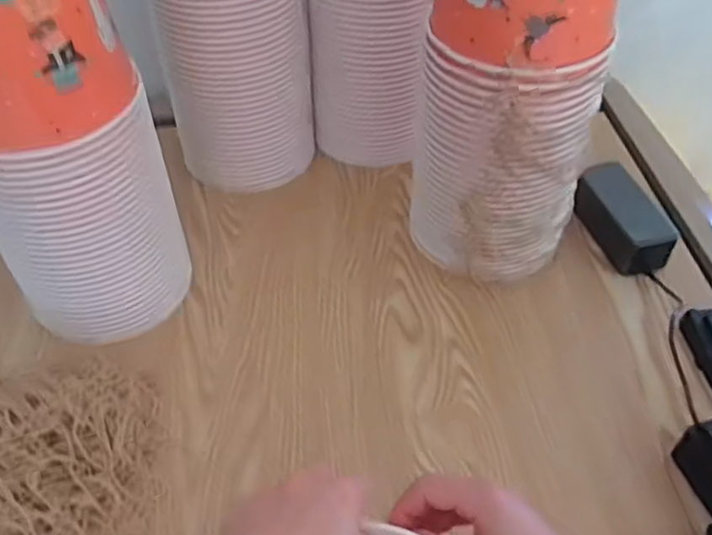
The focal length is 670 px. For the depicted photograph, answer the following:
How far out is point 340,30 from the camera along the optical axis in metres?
0.745

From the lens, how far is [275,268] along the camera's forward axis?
28.09 inches

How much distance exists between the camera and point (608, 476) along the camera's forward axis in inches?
21.73

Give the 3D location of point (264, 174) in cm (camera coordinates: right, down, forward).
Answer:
(-10.5, -10.4, 77.1)

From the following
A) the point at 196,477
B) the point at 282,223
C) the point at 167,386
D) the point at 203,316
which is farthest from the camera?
the point at 282,223

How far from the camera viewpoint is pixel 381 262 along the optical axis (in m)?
0.723

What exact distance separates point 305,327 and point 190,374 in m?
0.118

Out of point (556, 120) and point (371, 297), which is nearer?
point (556, 120)

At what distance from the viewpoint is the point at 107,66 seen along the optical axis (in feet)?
1.659

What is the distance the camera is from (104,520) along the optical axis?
20.32 inches

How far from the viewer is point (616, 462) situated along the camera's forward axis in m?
0.560

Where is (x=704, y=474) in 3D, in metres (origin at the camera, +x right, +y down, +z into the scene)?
(0.276, 0.165, 0.533)

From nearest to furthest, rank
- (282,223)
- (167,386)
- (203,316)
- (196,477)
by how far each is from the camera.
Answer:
(196,477), (167,386), (203,316), (282,223)

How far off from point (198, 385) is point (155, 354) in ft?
0.186

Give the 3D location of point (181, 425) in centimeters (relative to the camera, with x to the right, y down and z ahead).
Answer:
(-15.4, 14.0, 58.5)

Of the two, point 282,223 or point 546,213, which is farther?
point 282,223

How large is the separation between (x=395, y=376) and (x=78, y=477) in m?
0.283

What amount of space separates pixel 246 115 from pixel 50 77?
0.270 metres

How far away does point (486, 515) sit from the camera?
38.9 cm

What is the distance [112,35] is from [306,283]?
0.299m

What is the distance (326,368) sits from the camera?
2.066 ft

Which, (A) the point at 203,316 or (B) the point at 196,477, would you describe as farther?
(A) the point at 203,316

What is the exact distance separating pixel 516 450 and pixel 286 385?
0.212m
